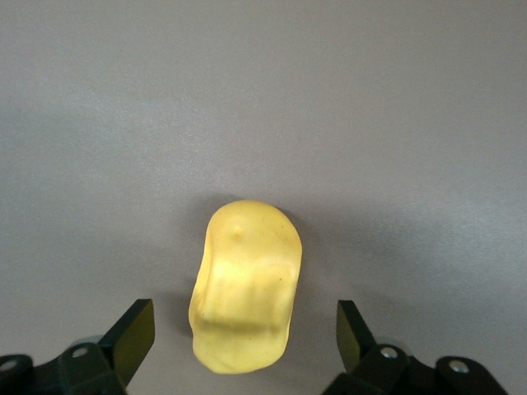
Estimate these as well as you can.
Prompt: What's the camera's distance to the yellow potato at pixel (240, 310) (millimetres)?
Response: 144

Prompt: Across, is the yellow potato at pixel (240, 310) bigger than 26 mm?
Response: Yes

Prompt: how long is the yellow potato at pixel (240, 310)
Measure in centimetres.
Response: 7.8

